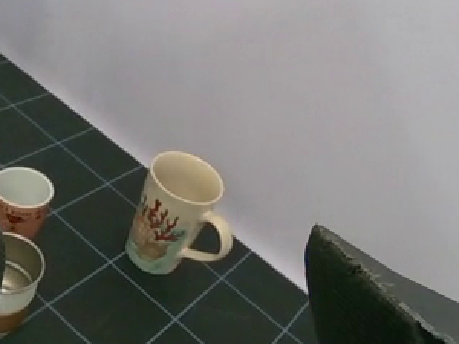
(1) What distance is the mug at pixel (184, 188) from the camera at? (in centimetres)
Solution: Approx. 75.7 centimetres
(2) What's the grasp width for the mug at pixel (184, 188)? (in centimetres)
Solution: Approx. 11.4 centimetres
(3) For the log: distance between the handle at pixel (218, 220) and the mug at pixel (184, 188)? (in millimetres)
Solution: Approx. 75 millimetres
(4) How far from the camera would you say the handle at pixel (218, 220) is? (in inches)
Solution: Approx. 27.7 inches
